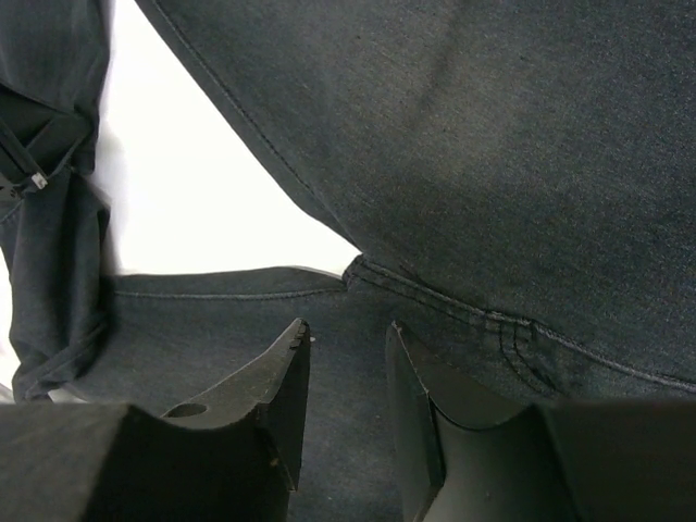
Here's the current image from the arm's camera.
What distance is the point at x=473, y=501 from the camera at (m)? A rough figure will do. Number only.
0.06
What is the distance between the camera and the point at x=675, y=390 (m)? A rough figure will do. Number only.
0.16
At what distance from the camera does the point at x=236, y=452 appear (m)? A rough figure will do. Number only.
0.06
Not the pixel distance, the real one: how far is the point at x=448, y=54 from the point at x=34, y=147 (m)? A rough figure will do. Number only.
0.23
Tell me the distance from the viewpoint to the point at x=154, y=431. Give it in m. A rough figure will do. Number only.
0.04
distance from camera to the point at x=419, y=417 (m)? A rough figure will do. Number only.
0.09
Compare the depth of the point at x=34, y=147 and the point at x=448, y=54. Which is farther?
point at x=34, y=147
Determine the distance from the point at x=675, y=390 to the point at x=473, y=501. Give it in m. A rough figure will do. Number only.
0.15
